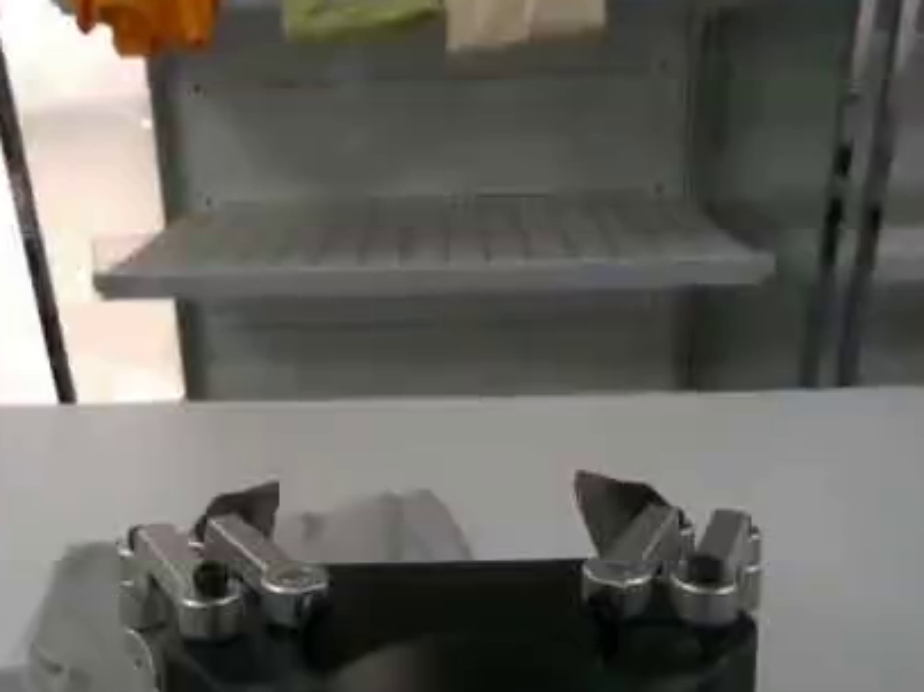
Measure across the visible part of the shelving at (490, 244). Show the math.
Real size ≈ 93.1 cm
Opposite edges: (95, 254), (733, 238)
Size in pixels = sqrt((733 - 95)^2 + (254 - 238)^2) = 638 px
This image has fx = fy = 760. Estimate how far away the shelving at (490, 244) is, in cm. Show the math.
Distance = focal length * real size / size in pixels = 760 * 93.1 / 638 = 110.9 cm
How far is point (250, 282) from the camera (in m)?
1.003
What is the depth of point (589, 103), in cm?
126.8
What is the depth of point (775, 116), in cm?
98.2
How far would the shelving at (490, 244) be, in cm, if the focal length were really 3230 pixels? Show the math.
Distance = focal length * real size / size in pixels = 3230 * 93.1 / 638 = 471.3 cm
